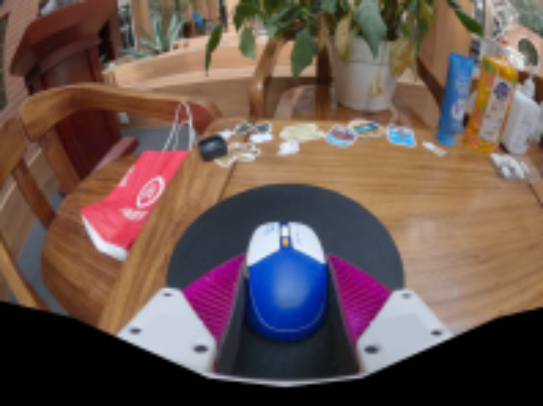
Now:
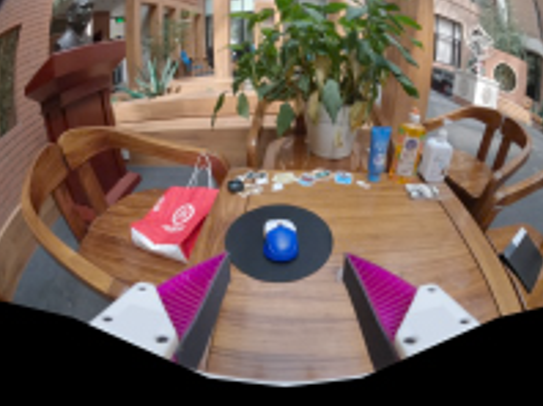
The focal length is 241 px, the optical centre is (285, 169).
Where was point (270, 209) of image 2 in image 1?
[269, 198]
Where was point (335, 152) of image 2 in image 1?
[372, 103]
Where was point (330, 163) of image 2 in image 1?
[365, 117]
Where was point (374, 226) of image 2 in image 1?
[468, 233]
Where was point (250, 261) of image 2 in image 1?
hidden
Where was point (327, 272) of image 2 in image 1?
hidden
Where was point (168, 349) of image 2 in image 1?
on the gripper
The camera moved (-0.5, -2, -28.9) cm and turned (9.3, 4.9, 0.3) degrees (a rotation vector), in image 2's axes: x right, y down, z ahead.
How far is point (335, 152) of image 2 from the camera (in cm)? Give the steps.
Match in image 1: (372, 103)
Lens distortion: too large to triangulate
Estimated depth ≈ 109.2 cm
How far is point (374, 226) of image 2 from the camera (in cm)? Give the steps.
Match in image 1: (468, 233)
Lens distortion: too large to triangulate
Estimated depth ≈ 49.9 cm
